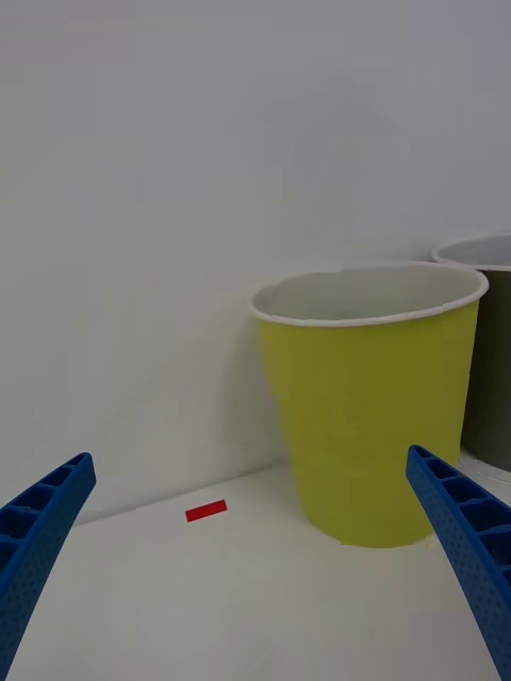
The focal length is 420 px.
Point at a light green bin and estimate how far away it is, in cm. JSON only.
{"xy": [367, 427], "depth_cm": 33.1}
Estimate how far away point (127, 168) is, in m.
0.387
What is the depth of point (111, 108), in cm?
37.0
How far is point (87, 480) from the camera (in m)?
0.139
